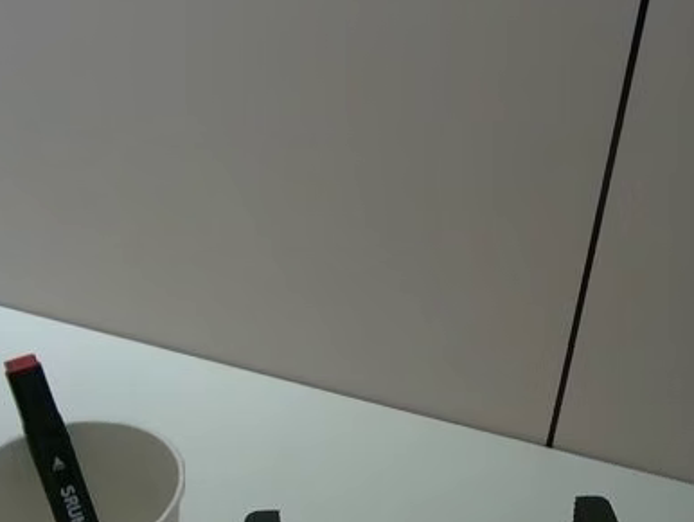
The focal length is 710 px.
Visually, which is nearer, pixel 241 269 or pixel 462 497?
pixel 462 497

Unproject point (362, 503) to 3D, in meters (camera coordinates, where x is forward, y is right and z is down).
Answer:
(0.444, 0.010, 0.155)

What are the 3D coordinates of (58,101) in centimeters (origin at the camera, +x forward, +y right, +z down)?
(53.3, -20.4, -11.2)

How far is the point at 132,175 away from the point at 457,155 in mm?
245

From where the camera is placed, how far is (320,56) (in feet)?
1.45

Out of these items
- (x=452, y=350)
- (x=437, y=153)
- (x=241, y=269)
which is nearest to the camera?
(x=437, y=153)

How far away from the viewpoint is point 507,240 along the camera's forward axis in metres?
0.44

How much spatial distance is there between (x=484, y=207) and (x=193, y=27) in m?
0.22

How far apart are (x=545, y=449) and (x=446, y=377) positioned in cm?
8.8

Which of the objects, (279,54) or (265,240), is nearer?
(279,54)

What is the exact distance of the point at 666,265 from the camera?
40.7 cm

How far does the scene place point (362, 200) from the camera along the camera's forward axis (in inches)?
18.53

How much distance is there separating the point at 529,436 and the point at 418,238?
165 mm

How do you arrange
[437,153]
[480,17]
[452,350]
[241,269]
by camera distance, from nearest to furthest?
[480,17], [437,153], [452,350], [241,269]

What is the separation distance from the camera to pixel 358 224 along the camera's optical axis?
48.0 cm

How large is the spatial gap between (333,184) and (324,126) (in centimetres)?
3.8

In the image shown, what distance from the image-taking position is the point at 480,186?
1.428 ft

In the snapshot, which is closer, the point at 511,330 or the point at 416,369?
the point at 511,330

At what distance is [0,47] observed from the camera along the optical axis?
532mm

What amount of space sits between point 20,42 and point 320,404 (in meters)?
0.33

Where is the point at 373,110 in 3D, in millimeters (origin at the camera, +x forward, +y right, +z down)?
(443, 17, -91)

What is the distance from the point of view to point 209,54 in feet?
1.55

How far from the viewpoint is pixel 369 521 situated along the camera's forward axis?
1.409 feet
